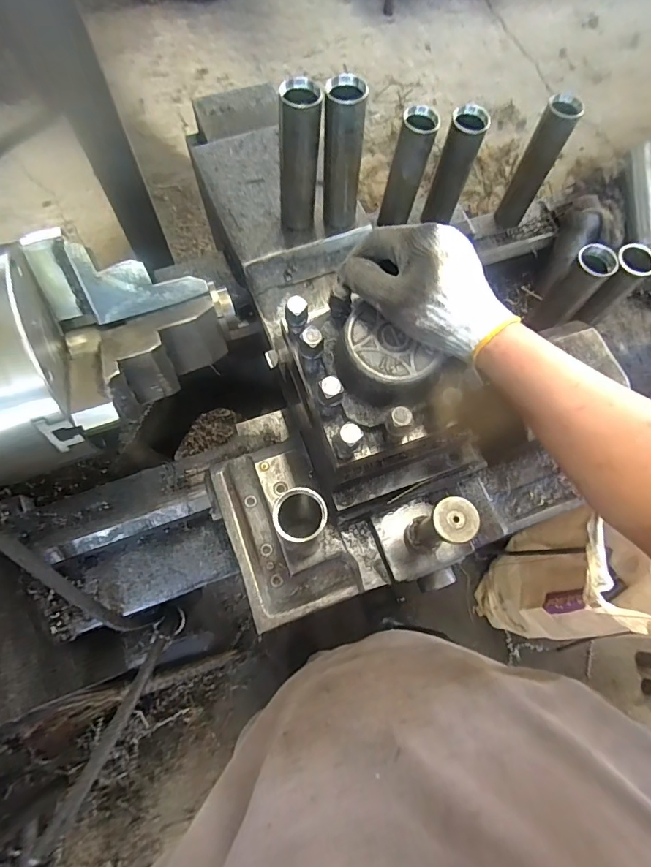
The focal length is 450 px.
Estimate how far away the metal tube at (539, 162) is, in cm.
65.4
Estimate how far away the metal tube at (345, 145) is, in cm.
54.4
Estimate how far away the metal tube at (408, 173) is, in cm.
59.7
